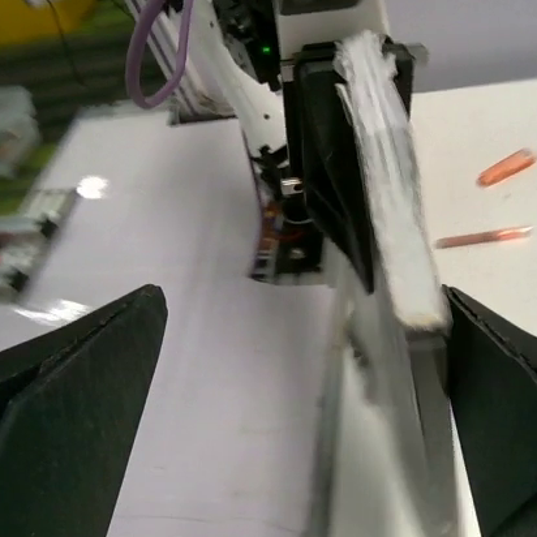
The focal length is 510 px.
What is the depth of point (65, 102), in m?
2.688
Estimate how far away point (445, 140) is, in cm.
79.7
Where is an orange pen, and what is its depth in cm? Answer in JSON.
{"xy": [523, 159], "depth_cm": 72.7}
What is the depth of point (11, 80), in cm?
301.6
